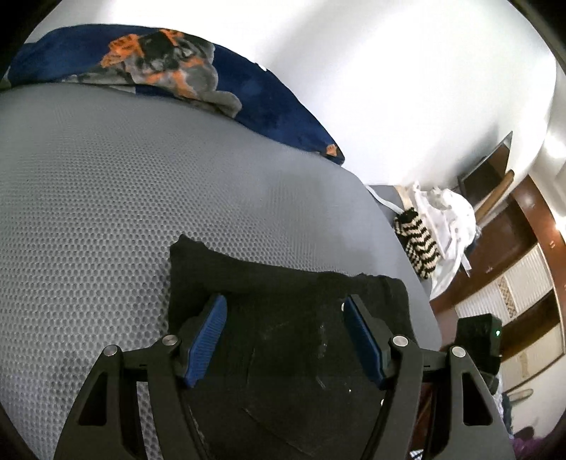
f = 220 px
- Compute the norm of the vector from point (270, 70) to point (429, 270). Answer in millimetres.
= 822
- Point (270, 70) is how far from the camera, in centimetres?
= 37.6
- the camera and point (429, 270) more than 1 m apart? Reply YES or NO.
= NO
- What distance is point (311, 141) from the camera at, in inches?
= 19.3
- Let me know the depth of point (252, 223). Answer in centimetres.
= 25.5
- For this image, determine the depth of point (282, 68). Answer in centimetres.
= 37.7
